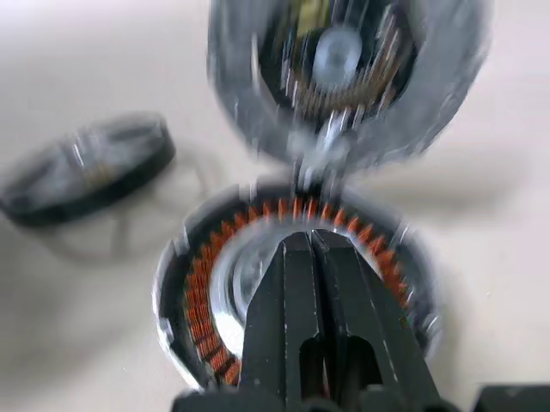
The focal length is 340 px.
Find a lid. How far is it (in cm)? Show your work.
Pixel: (348, 86)
Edges: (215, 87), (468, 87)
Span in the image = 468 − 215 = 253 px
True span ≈ 8.7 cm
Distance = focal length × true span / span in the image = 340 × 8.7 / 253 = 11.7 cm
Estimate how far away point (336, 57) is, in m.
0.115
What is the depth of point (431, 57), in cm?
11.1
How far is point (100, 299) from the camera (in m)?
0.139
